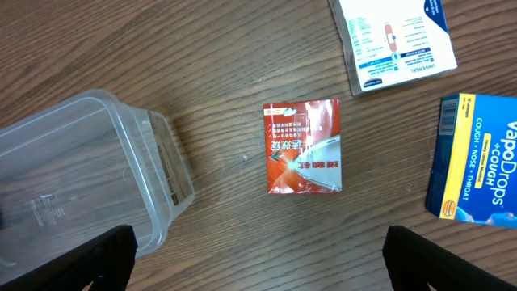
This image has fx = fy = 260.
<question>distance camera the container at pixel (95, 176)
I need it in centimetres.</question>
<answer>31 centimetres</answer>
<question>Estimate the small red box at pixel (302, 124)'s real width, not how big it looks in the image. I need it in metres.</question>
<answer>0.07 metres</answer>
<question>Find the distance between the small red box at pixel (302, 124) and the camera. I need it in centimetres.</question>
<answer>24 centimetres</answer>
